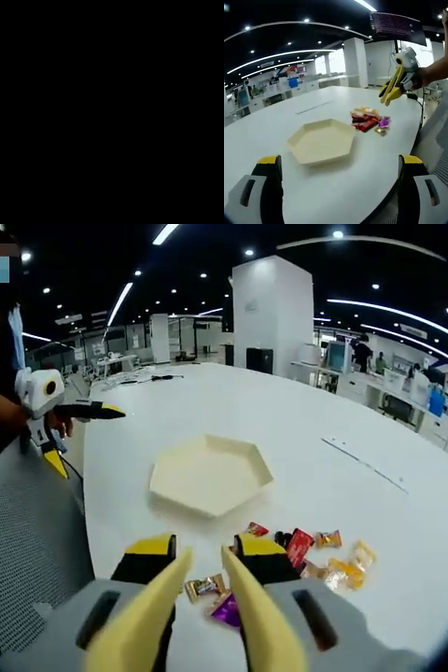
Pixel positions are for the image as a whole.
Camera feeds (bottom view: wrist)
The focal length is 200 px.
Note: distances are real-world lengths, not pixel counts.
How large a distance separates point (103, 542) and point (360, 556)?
37.1 centimetres

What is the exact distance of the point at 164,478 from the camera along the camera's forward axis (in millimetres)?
337

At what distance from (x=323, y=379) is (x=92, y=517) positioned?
383.1cm

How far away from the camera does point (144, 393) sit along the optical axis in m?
0.892

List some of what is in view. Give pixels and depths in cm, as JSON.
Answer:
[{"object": "white tabletop", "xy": [303, 457], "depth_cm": 42.5}]

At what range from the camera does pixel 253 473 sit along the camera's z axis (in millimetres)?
364

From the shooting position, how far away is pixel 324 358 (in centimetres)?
222.4

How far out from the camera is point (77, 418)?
0.290m

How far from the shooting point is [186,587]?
18.2 centimetres

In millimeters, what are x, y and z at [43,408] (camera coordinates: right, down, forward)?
(-283, -64, 208)

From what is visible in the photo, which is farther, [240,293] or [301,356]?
[240,293]

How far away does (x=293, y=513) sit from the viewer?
289 mm

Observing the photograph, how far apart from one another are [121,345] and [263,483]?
22.725 feet

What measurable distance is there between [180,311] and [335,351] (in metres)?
5.576

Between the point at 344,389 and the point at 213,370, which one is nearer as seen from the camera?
the point at 213,370

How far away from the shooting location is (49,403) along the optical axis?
0.216 metres

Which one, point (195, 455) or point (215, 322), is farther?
point (215, 322)

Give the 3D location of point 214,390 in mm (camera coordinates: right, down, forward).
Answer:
(-44, -271, 900)
